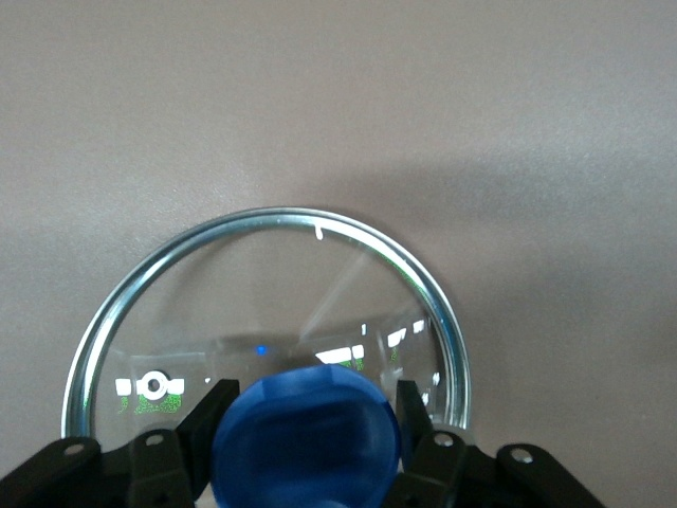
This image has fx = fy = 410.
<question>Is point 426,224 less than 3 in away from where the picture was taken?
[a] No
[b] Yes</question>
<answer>a</answer>
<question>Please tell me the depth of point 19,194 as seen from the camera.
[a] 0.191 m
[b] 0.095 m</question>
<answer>a</answer>
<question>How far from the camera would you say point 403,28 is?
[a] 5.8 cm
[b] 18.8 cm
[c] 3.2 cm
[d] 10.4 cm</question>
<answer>b</answer>
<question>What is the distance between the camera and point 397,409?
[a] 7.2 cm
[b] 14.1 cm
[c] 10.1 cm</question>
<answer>b</answer>
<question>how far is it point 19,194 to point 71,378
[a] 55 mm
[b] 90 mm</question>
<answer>b</answer>
